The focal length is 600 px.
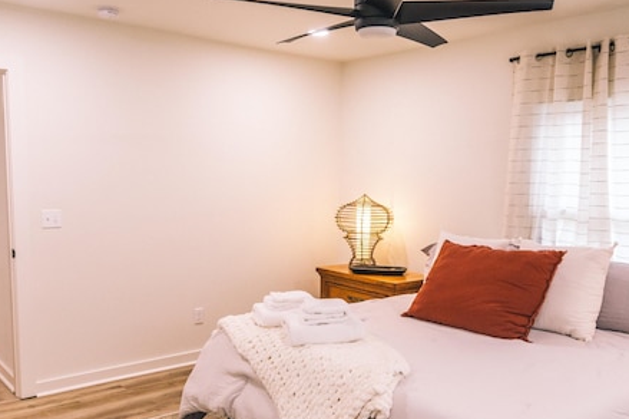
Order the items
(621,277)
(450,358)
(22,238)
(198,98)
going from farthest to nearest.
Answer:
(198,98) > (22,238) > (621,277) > (450,358)

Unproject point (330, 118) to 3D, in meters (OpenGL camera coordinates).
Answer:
(0.14, 0.80, -5.32)

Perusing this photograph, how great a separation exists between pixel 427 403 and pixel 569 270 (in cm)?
140

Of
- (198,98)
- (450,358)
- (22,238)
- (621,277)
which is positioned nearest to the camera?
(450,358)

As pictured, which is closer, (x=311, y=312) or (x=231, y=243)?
(x=311, y=312)

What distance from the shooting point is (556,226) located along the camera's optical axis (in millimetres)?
3755

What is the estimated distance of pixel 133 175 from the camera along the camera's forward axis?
166 inches

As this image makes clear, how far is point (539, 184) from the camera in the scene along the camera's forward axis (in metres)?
3.83

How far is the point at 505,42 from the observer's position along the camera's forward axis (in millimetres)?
4082

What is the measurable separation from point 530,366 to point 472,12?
147 cm

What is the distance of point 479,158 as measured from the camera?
4.25 meters

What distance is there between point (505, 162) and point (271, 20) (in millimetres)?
1819

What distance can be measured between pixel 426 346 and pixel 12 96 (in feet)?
9.42

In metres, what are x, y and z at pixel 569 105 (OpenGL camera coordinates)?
(1.57, 0.64, -3.69)

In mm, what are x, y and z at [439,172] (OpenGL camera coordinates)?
(945, 274, -4532)

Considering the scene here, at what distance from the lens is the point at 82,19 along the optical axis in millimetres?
3976

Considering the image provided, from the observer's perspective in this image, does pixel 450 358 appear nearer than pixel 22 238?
Yes

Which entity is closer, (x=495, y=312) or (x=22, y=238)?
(x=495, y=312)

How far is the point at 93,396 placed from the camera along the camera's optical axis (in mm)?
3816

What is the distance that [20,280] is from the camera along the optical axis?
375 cm

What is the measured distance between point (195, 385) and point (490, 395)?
5.23ft

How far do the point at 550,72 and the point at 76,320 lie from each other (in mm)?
3465

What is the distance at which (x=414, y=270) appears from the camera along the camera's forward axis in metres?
4.78
